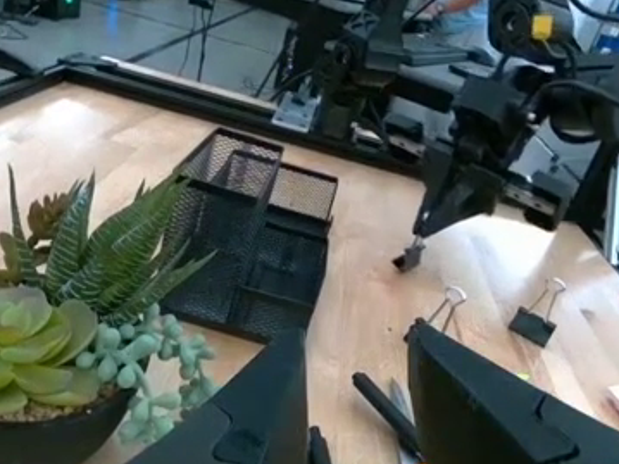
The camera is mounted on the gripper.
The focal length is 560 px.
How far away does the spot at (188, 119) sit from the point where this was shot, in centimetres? 71.7 centimetres
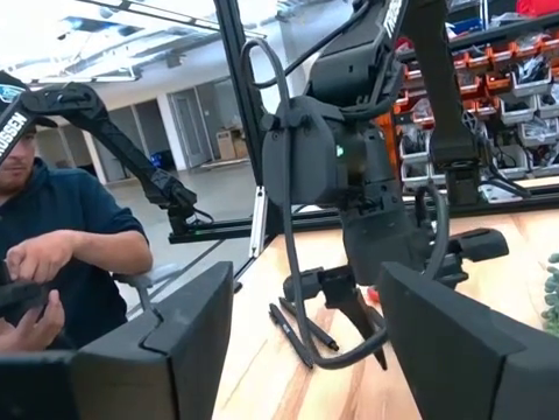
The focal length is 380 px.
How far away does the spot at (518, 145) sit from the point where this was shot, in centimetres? 198.4 centimetres
